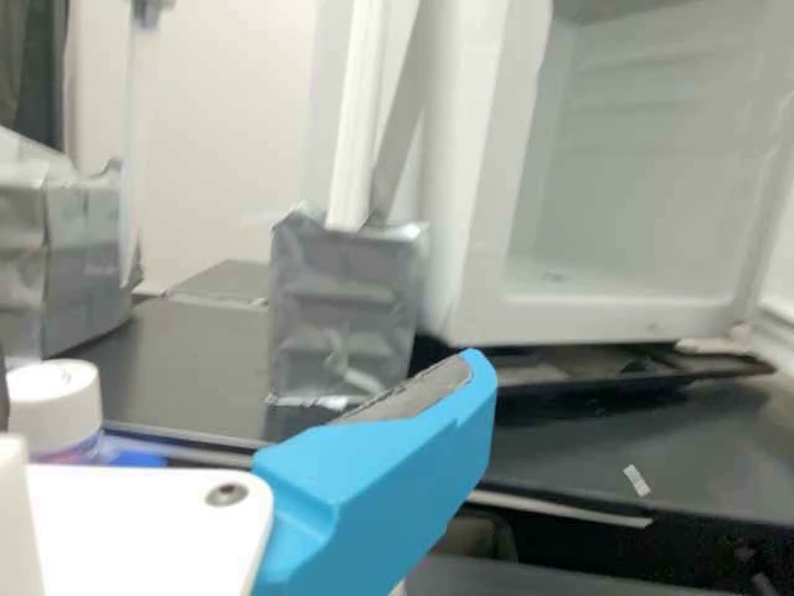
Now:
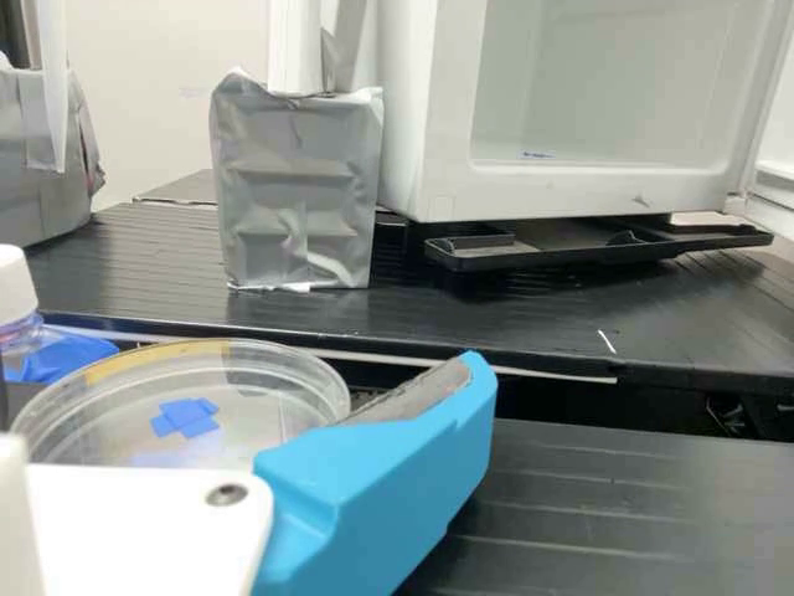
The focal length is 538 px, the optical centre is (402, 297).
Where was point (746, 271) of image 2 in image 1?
[754, 401]
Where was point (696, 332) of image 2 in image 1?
[719, 472]
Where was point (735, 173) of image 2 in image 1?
[739, 304]
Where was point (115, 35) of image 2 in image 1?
[151, 128]
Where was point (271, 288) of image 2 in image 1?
[309, 404]
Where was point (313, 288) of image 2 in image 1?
[348, 405]
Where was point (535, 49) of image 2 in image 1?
[546, 172]
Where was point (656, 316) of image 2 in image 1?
[679, 451]
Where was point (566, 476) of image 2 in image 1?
out of view
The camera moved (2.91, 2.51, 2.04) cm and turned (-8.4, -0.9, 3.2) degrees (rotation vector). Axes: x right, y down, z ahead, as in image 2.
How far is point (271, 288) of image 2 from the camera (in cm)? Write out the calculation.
In image 1: (309, 404)
Lens distortion: small
Corrected for the turn = (309, 404) rotated by (8.4, 0.9, -3.2) degrees = (323, 328)
Parallax in x = 323 - 271 = 52 px
Pixels from centre = 323 - 402 = -79 px
Depth = (focal length * move right - pixels from centre * move ahead) / parallax = (538 * 2.91 - (-79) * 2.04) / 52 = (1565.58 - (-161.16)) / 52 = 1726.74 / 52 = 33.2 cm
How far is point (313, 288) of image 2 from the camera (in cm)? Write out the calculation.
In image 1: (348, 405)
Lens distortion: small
Corrected for the turn = (348, 405) rotated by (8.4, 0.9, -3.2) degrees = (361, 327)
Parallax in x = 361 - 313 = 48 px
Pixels from centre = 361 - 402 = -41 px
Depth = (focal length * move right - pixels from centre * move ahead) / parallax = (538 * 2.91 - (-41) * 2.04) / 48 = (1565.58 - (-83.64)) / 48 = 1649.22 / 48 = 34.4 cm
